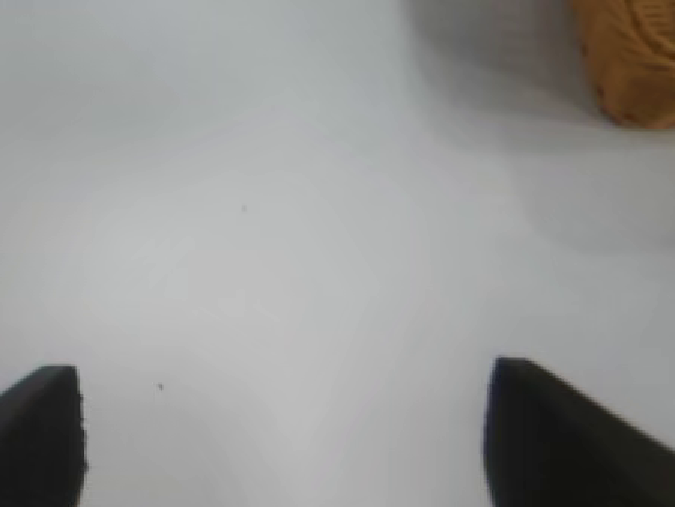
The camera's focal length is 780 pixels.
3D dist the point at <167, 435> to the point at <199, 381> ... 1.1 inches
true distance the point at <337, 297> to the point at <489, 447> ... 9.7 inches
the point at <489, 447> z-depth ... 4.9 inches
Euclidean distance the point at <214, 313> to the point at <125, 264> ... 2.0 inches
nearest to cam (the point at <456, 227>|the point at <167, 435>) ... The point at <167, 435>
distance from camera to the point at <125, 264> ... 14.5 inches
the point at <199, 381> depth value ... 13.7 inches
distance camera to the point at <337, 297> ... 14.6 inches
